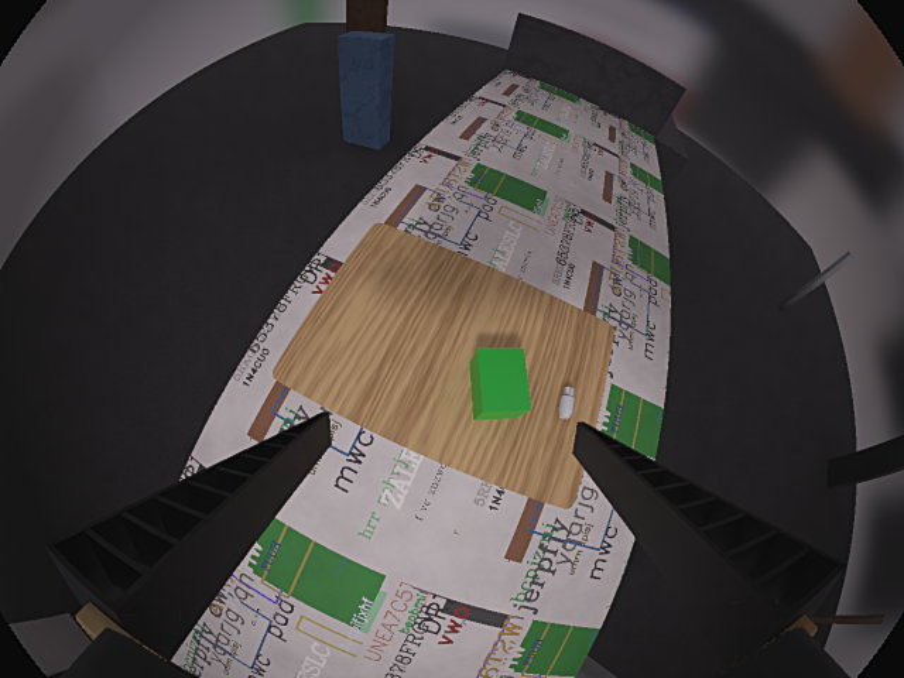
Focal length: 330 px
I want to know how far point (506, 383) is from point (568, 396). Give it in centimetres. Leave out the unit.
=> 9.4
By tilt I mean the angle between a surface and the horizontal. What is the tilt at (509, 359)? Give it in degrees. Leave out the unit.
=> 0
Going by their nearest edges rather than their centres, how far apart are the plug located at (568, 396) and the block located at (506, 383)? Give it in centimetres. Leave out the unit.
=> 5.2
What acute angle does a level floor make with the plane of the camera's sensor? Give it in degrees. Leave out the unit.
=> 25
